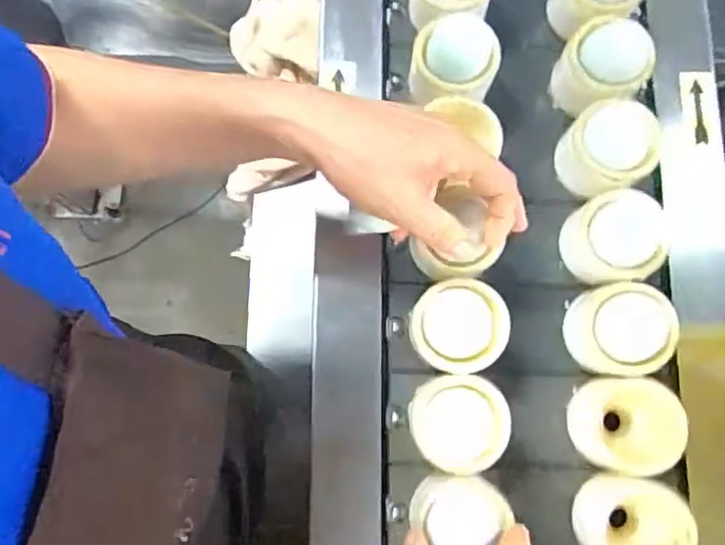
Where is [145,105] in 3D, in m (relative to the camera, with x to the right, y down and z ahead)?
(-0.120, -0.092, 0.357)

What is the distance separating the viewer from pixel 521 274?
1.574 feet

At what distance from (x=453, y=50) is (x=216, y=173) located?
1068mm

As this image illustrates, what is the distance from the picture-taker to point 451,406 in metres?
0.409

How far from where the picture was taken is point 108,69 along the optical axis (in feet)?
1.211

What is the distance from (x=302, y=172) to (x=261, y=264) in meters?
0.293

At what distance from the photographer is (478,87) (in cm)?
44.7

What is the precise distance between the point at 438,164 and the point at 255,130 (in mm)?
103

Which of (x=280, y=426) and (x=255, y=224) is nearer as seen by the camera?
(x=280, y=426)

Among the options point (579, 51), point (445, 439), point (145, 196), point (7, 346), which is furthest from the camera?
point (145, 196)

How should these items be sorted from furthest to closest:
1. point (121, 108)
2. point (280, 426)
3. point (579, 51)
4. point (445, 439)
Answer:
point (280, 426) → point (579, 51) → point (445, 439) → point (121, 108)

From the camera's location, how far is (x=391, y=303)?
46.8 cm

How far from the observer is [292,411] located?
2.287 ft

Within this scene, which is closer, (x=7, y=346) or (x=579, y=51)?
(x=7, y=346)

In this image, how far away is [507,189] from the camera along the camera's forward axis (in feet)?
1.256

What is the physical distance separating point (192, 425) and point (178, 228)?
4.257ft

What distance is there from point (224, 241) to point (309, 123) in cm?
122.3

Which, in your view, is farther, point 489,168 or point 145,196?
point 145,196

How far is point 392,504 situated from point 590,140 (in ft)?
0.938

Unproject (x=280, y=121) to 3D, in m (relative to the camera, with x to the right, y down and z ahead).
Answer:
(-0.044, -0.082, 0.348)

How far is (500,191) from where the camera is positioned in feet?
1.253

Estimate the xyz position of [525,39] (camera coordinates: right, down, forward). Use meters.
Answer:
(0.132, -0.188, 0.521)

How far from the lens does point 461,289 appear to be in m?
0.413
